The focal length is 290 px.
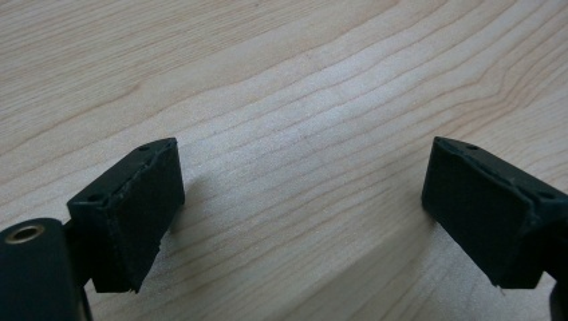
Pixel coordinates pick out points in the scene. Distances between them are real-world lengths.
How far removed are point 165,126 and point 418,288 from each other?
0.10 m

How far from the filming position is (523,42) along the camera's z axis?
0.13 meters

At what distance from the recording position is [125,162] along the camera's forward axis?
2.94 inches

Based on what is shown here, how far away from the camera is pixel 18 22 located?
133mm

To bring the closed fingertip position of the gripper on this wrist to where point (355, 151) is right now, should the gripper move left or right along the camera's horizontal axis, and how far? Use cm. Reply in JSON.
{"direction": "right", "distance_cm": 2.2}

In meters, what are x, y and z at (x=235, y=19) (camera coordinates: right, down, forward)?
(-0.023, -0.067, 0.136)

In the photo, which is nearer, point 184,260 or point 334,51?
point 184,260

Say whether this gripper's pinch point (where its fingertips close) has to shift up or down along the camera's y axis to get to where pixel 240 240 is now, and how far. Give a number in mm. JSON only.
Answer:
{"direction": "down", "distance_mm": 31}

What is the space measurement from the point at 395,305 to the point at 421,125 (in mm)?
67

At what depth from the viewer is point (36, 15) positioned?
13.5 cm

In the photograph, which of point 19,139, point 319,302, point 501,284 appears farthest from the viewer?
point 19,139

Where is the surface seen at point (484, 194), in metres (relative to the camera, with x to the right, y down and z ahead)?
(0.049, 0.008, 0.071)

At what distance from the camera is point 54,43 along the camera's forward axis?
0.13 meters

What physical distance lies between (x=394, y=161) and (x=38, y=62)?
154 mm

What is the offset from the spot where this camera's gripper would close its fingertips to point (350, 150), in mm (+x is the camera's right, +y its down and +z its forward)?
(20, 1, 1)

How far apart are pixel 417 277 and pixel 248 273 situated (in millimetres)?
53

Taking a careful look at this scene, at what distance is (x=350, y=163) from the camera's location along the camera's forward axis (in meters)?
0.11

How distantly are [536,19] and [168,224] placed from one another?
0.606 ft

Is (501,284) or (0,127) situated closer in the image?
(501,284)

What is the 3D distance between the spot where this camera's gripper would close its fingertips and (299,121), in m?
0.01

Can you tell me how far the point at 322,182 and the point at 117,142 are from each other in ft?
0.26

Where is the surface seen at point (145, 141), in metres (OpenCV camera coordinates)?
(-0.053, -0.007, 0.110)

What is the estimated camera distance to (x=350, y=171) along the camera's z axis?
10.6 cm

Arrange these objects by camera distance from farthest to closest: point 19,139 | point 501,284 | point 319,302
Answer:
point 19,139, point 319,302, point 501,284

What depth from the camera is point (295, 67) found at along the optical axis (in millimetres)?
125

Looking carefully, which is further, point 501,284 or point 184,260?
point 184,260

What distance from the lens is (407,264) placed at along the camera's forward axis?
3.66 inches
